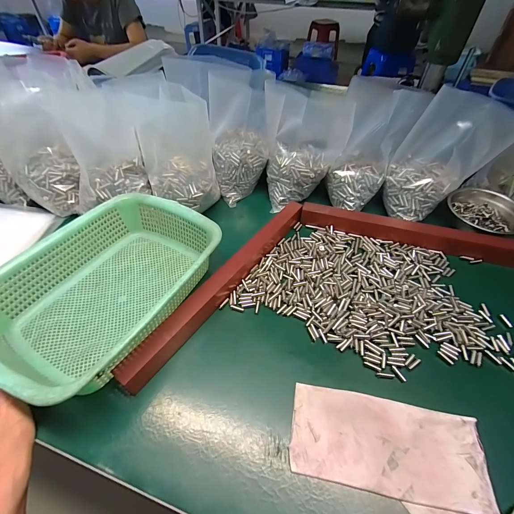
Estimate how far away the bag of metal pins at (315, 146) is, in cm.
52.5
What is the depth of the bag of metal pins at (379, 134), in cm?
49.0
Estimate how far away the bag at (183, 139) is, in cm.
48.9
